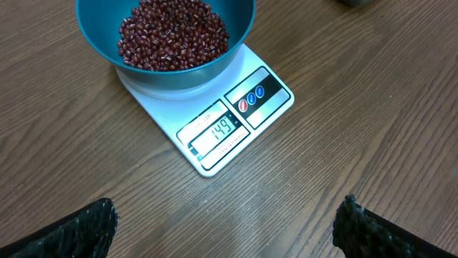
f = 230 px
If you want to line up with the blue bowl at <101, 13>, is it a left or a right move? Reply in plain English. My answer: left.
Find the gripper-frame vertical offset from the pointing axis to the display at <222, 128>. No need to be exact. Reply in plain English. The TCP, moving up or down in the end effector's frame to center on the display at <222, 128>, needs to go 45 millimetres down.
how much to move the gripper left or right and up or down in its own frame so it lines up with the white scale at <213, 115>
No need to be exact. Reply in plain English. The gripper should go 19 millimetres to the left and 32 millimetres down.
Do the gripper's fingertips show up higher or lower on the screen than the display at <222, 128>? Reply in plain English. In the picture, the gripper's fingertips appear lower than the display at <222, 128>.
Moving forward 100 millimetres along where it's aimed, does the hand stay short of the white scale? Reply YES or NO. YES
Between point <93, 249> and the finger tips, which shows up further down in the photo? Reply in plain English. Point <93, 249> is further down in the photo.
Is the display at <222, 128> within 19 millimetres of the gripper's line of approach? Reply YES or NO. NO
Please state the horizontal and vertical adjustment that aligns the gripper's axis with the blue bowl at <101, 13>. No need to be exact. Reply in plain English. The sideways and vertical offset from the gripper's axis to the blue bowl at <101, 13> is 135 millimetres to the left and 75 millimetres up.
